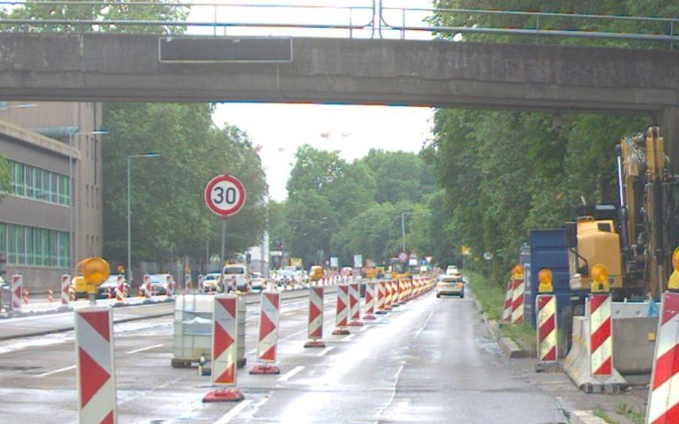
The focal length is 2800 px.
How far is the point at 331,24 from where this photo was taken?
52300mm

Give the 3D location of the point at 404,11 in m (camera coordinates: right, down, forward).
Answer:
(1.20, -3.72, 52.35)

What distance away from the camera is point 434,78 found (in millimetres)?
52099

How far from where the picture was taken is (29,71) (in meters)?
52.2

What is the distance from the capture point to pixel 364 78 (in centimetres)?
5216

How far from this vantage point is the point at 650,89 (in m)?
52.0

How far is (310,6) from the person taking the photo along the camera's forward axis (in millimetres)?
52440

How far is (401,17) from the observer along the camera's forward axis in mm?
55620

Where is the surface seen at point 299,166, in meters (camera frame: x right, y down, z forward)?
(-0.59, -0.66, 41.29)

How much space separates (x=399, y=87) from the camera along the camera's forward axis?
171ft

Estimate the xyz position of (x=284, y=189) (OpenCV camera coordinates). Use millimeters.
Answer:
(-808, -335, 41309)

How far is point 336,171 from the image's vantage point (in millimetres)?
41244
